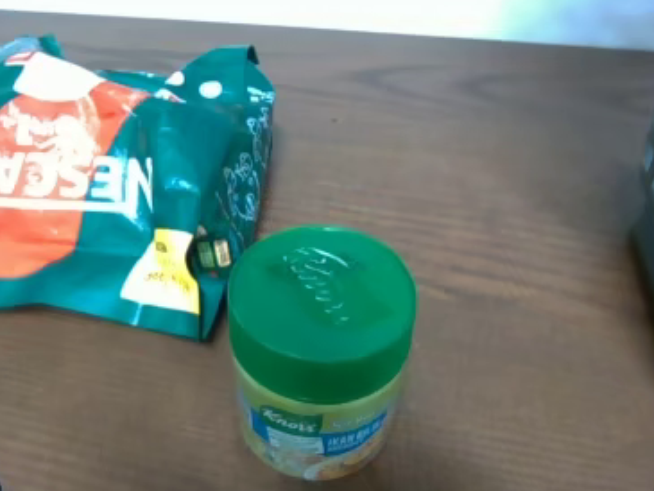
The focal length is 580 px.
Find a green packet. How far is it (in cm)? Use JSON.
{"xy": [60, 194], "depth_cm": 29.2}
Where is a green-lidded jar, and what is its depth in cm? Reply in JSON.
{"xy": [321, 285], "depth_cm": 20.4}
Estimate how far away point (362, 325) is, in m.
0.191
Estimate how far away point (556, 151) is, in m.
0.414
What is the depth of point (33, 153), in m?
0.290
